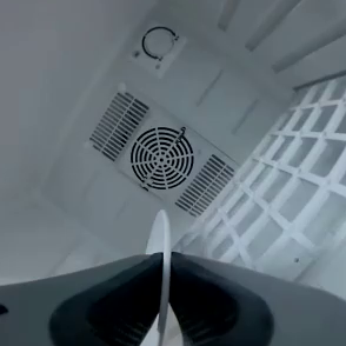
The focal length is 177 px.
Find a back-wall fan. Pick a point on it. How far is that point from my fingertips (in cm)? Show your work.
Where the fingertips would meet: pixel (158, 249), depth ~ 10.7 cm
Back-wall fan: pixel (162, 159), depth ~ 22.7 cm
Ahead = object depth - fingertip depth = 22.7 - 10.7 = 12.0 cm
Right of the fingertips ~ -0.2 cm
Down from the fingertips ~ -6.2 cm
Distance = sqrt(ahead**2 + right**2 + down**2) = sqrt(12.0**2 + (-0.2)**2 + (-6.2)**2) = 13.5 cm
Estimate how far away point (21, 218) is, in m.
0.201
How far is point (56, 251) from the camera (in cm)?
20.1
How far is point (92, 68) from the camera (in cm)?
19.2
